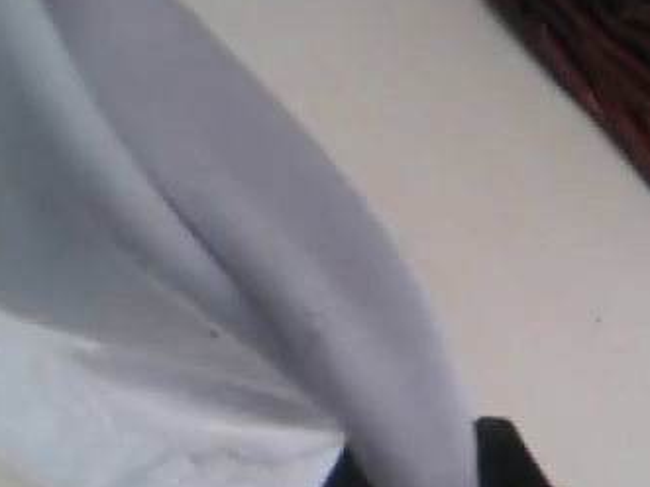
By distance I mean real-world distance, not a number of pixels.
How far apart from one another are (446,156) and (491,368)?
72 mm

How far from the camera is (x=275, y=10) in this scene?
31.4 centimetres

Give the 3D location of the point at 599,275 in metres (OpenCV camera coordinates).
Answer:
(0.095, 0.011, 0.326)

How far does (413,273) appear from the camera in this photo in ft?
0.997

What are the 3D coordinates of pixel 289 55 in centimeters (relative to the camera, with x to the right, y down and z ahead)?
(-1.1, -6.0, 31.1)

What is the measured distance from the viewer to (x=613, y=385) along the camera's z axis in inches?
12.51

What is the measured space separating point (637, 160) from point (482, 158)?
0.193 ft

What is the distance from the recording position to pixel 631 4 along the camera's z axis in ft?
0.959

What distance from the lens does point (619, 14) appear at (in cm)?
29.9

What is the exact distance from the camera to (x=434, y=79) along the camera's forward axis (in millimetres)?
327

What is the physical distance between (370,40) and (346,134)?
0.120 ft

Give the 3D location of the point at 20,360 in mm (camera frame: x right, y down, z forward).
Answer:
(-76, 29, 255)

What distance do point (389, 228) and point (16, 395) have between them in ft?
0.385

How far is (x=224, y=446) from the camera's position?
258 millimetres

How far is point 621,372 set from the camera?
1.049ft

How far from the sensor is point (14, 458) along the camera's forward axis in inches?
10.19
